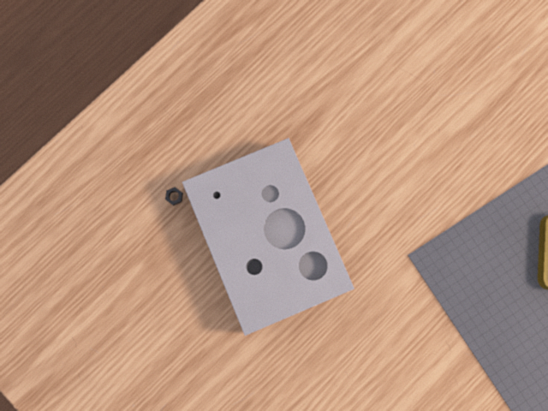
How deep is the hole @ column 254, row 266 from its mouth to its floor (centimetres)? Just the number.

2.8

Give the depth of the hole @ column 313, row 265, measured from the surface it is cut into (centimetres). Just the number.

1.4

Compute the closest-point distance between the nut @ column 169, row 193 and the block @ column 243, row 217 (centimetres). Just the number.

0.6

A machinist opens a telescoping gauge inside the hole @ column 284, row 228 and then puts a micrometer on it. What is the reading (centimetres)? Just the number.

3.9

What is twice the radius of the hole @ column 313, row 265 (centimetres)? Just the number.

2.7

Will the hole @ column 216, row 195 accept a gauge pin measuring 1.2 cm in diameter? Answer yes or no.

No.

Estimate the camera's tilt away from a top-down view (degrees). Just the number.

8

